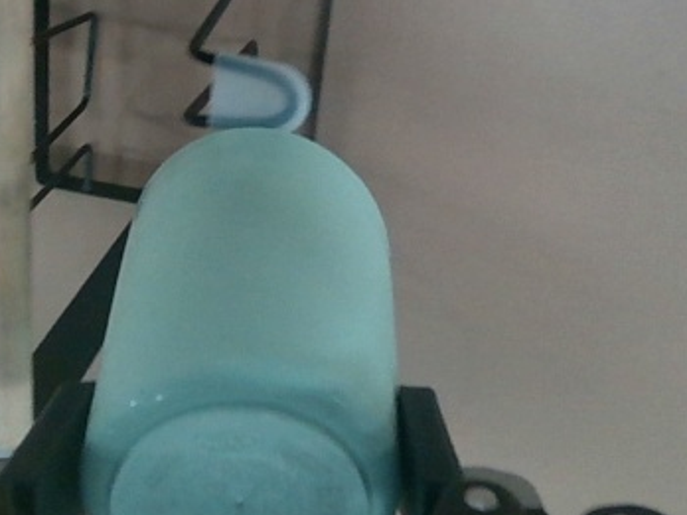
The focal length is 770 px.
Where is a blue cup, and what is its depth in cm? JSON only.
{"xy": [243, 458], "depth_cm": 12.6}
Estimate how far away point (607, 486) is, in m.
0.41
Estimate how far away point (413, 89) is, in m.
0.34
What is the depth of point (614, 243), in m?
0.36
